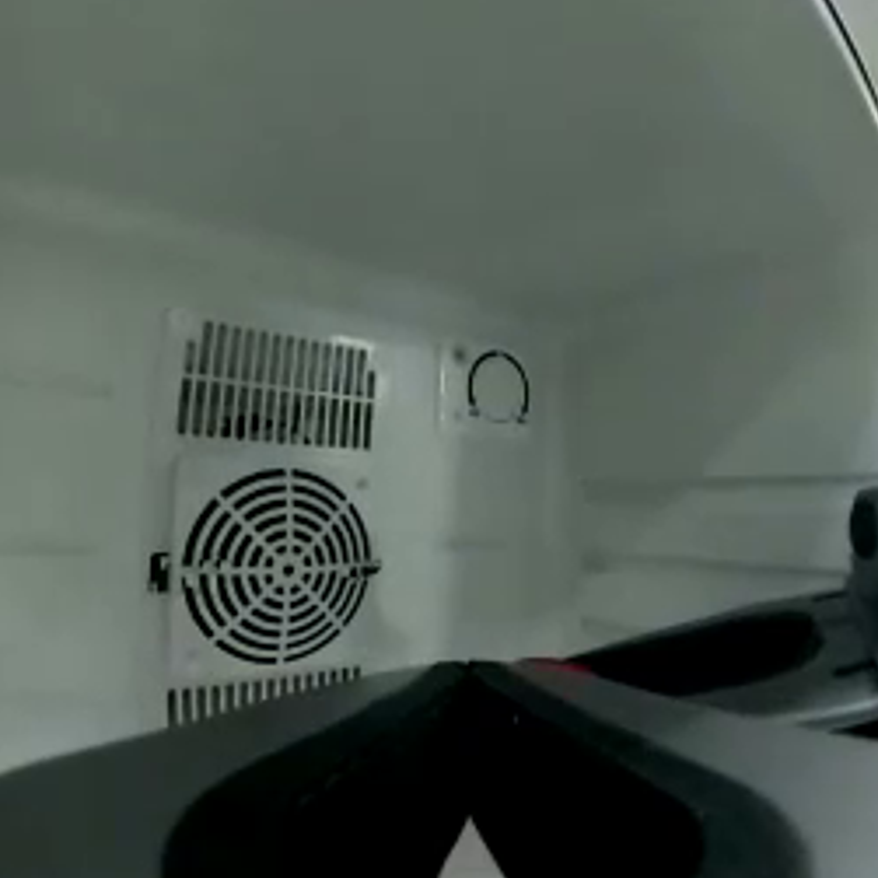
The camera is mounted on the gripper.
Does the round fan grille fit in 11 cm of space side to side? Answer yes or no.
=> Yes.
